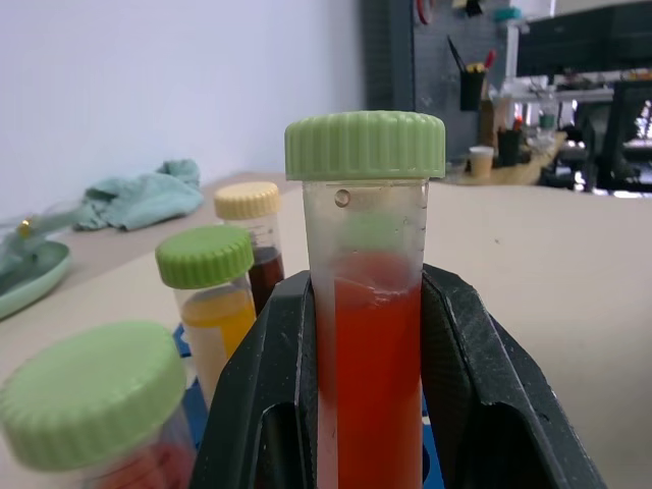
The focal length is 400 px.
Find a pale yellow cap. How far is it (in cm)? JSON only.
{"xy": [252, 199], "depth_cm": 20.0}
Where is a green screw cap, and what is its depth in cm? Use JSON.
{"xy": [211, 255], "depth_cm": 13.7}
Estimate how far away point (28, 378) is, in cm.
8.3
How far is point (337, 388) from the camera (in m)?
0.09
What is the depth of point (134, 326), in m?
0.10
